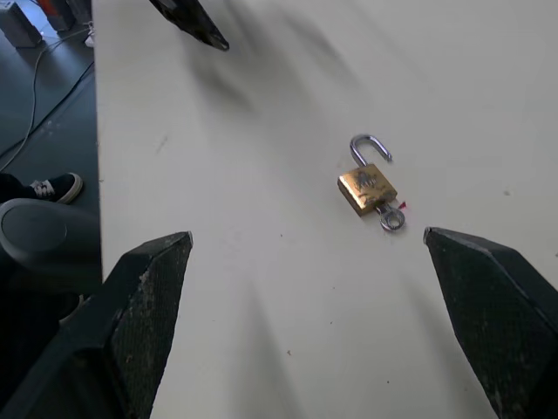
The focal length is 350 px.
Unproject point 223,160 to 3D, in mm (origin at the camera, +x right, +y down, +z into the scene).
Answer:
(-32, -31, 213)

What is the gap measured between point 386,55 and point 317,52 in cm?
5.1

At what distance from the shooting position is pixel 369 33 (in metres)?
0.267

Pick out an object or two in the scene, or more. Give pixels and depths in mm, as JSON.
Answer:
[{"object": "small silvery key", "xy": [391, 216], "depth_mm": 182}]

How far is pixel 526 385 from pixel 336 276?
0.349ft

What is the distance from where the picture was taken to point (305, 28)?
273mm

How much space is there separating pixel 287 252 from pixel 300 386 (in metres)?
0.062

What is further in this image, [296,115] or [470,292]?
[296,115]

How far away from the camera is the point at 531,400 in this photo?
6.1 centimetres

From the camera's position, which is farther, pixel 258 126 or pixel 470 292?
pixel 258 126

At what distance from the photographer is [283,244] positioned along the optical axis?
179 millimetres

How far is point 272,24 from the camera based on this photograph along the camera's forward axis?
27.9cm

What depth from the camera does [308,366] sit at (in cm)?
14.6

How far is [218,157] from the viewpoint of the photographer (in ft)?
0.703

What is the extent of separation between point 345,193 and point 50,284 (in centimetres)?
30.5

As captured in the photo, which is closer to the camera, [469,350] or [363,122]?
[469,350]

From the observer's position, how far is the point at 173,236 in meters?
0.095

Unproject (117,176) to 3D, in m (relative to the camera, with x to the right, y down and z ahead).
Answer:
(-0.098, -0.021, 0.214)
